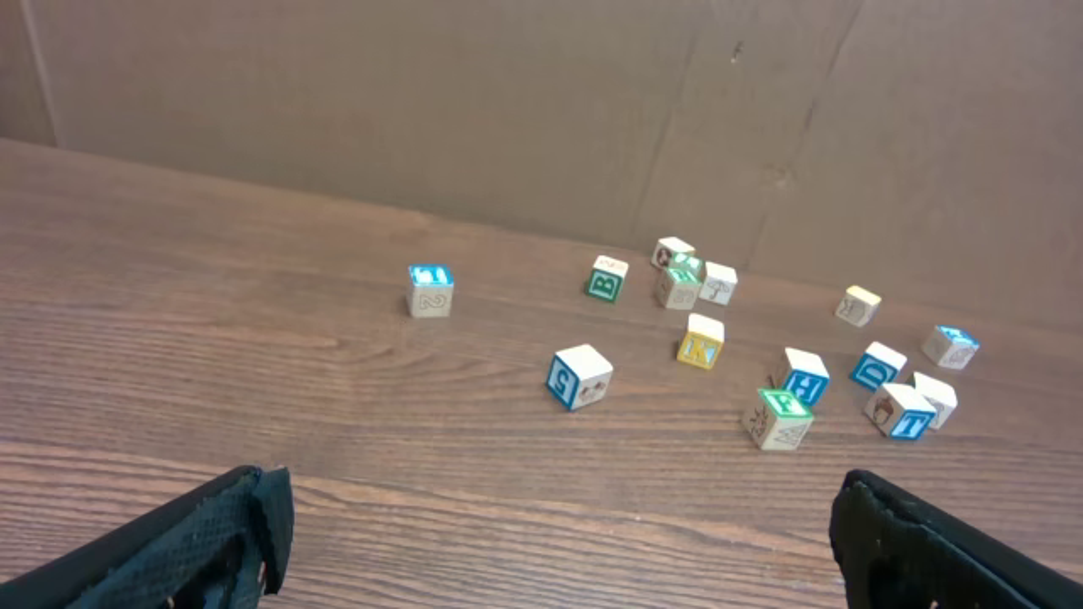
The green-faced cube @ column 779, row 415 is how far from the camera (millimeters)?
approximately 371 millimeters
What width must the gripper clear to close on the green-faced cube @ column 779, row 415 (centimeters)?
approximately 3.9 centimeters
